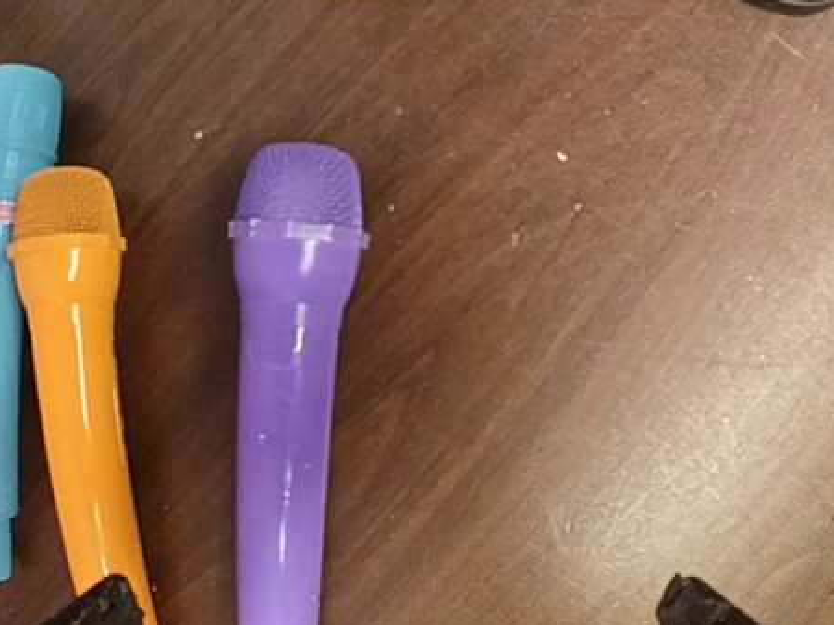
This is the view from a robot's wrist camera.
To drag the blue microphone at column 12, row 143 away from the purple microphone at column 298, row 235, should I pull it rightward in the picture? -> no
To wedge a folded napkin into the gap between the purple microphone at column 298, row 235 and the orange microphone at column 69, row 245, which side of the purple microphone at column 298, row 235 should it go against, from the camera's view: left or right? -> left
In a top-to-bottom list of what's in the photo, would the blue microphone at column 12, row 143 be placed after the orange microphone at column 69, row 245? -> no
